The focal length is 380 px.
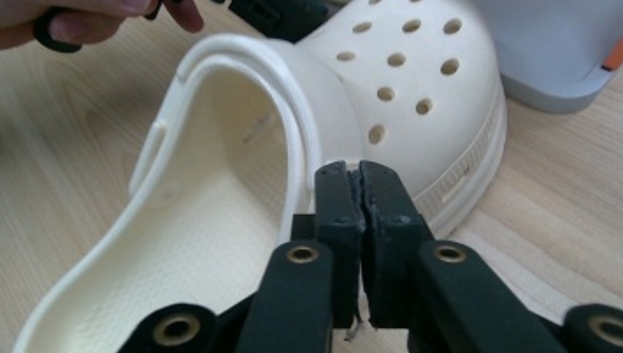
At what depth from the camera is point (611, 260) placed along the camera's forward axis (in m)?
0.160

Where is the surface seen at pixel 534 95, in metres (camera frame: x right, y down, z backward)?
(0.119, -0.043, -0.199)

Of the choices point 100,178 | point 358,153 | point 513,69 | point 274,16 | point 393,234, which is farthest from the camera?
point 100,178

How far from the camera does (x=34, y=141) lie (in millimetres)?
278

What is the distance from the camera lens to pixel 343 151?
0.115 m

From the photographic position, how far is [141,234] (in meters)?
0.180

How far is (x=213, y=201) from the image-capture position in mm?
185

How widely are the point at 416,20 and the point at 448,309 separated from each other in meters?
0.143

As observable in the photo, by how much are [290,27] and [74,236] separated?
174mm

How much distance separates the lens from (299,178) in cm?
11.1

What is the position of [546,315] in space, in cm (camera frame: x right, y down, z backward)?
(9.8, 5.8, -15.5)

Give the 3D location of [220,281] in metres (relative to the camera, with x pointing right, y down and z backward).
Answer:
(-0.042, 0.049, -0.179)

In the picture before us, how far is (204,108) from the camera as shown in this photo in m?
0.161

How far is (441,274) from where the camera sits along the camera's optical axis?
0.212ft

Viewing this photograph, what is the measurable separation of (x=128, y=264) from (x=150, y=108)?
0.424 ft

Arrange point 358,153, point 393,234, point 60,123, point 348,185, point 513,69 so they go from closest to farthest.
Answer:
point 393,234, point 348,185, point 358,153, point 513,69, point 60,123

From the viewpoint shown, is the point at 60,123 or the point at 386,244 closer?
the point at 386,244

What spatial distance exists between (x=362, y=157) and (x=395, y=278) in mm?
54

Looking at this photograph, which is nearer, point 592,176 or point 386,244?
point 386,244

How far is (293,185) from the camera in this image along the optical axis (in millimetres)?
111

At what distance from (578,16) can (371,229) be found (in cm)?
22.4

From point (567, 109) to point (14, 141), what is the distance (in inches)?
14.26
